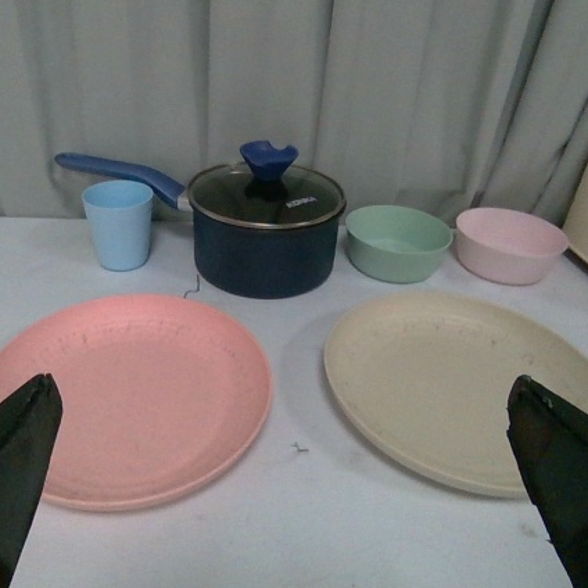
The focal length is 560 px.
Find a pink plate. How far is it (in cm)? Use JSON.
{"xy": [161, 376], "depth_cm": 47.1}
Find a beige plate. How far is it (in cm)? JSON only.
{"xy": [423, 365], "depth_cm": 48.7}
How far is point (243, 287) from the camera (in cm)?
58.1
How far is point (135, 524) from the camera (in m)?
0.36
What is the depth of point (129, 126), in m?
0.64
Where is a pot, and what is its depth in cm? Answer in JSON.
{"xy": [300, 203], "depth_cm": 56.3}
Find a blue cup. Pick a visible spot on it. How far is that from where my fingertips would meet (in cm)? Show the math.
Where the fingertips would meet: at (269, 380), depth ≈ 10.2 cm
Blue cup: at (115, 205), depth ≈ 63.5 cm
Forward = object depth - fingertip depth = 63.5 - 10.2 = 53.3 cm
Right of the fingertips ≈ -13.0 cm
Down from the fingertips ≈ -8.7 cm
Total distance = sqrt(forward^2 + right^2 + down^2) = sqrt(53.3^2 + (-13.0)^2 + (-8.7)^2) = 55.5 cm
